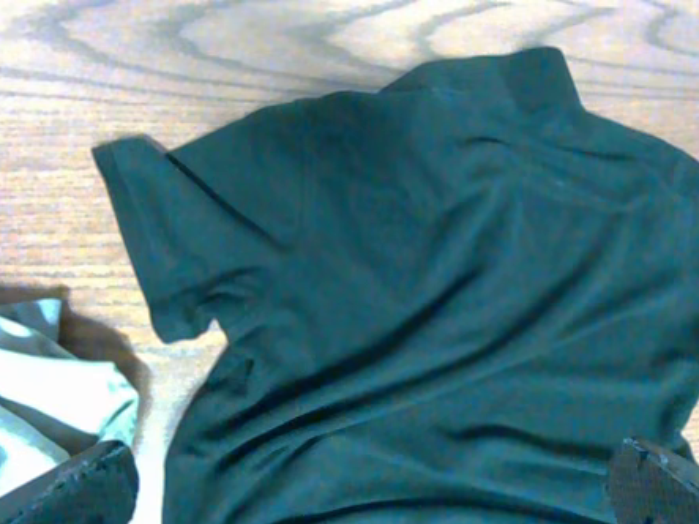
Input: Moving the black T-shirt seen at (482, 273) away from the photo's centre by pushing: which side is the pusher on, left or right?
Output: Left
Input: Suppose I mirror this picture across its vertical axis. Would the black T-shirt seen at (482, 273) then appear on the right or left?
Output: Left
